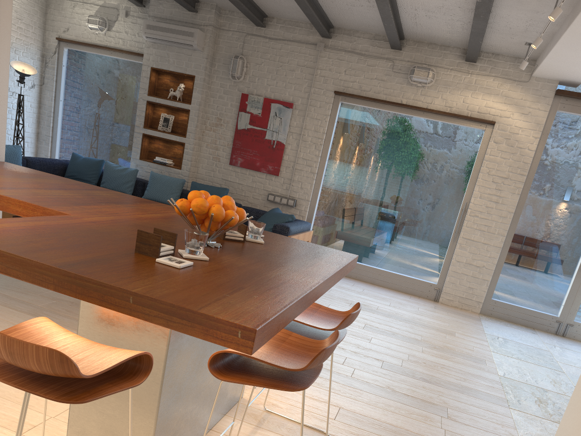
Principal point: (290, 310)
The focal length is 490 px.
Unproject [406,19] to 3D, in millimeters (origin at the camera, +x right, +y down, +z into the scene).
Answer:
(1249, -3134, 5326)

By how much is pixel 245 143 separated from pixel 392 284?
9.16 ft

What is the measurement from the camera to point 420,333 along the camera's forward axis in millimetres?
4968

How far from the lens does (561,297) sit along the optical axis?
623cm

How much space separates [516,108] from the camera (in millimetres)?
5846

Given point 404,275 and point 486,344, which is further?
point 404,275

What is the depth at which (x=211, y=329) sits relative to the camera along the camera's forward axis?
1289mm

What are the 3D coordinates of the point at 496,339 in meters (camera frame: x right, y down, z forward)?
(2.25, 0.32, 5.40)

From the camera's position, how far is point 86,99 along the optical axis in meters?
7.50

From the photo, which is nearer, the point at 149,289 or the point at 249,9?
the point at 149,289

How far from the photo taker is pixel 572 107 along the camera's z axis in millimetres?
5712

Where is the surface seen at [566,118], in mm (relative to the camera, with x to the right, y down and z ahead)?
(3241, -2245, 5808)

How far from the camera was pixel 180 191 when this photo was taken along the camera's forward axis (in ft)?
22.0

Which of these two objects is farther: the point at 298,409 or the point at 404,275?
the point at 404,275

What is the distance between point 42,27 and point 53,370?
8013 mm

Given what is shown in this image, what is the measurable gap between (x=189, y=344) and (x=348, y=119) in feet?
17.8

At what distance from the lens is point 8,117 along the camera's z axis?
718cm

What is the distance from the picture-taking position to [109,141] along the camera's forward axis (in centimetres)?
755

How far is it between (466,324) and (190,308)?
504 cm

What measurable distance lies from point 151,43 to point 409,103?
360 centimetres

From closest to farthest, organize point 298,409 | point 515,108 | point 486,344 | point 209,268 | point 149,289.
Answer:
point 149,289, point 209,268, point 298,409, point 486,344, point 515,108

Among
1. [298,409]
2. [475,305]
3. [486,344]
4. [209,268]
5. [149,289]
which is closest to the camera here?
[149,289]

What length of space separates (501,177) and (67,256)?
5780 millimetres
